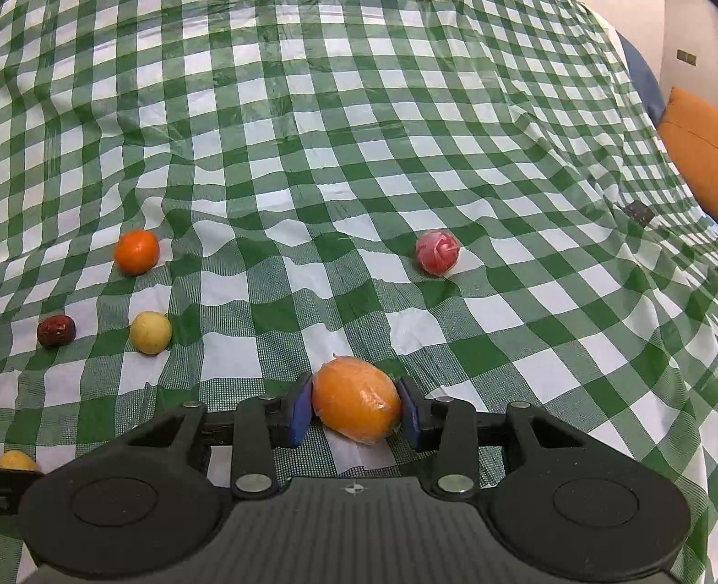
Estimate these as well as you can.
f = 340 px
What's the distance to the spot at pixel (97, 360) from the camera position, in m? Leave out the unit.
0.155
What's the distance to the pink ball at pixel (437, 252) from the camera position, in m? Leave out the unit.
0.224
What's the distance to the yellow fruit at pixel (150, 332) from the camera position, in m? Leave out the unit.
0.160
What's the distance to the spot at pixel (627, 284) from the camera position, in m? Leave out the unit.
0.220
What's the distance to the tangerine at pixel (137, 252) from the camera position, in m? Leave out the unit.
0.209
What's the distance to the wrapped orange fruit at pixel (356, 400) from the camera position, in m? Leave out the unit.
0.116
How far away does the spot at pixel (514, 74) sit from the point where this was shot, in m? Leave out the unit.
0.430
